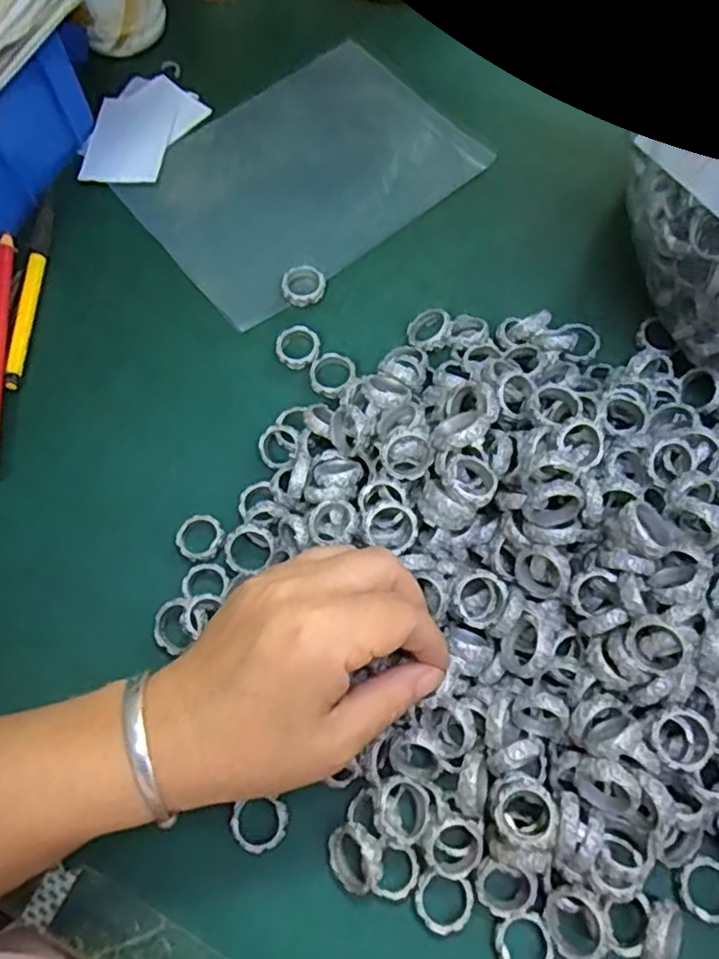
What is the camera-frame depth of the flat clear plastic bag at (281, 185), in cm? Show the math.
Edge pixels: (183, 274), (428, 102)
Physical size across the view ≈ 19.1 cm
Size in the image = sqrt((428 - 183)^2 + (274 - 102)^2) = 299 px
Focal length ≈ 670 px
Depth = focal length * physical size / size in the image = 670 * 19.1 / 299 = 42.8 cm
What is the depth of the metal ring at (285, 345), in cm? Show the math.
Edge pixels: (274, 348), (320, 348)
Physical size across the view ≈ 2.6 cm
Size in the image = 320 - 274 = 46 px
Depth = focal length * physical size / size in the image = 670 * 2.6 / 46 = 37.9 cm
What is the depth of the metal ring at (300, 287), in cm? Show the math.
Edge pixels: (280, 286), (326, 286)
Physical size across the view ≈ 2.7 cm
Size in the image = 326 - 280 = 46 px
Depth = focal length * physical size / size in the image = 670 * 2.7 / 46 = 39.3 cm
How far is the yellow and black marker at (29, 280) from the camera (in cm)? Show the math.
Edge pixels: (49, 191), (7, 390)
Physical size across the view ≈ 12.0 cm
Size in the image = sqrt((49 - 7)^2 + (390 - 191)^2) = 203 px
Depth = focal length * physical size / size in the image = 670 * 12.0 / 203 = 39.6 cm
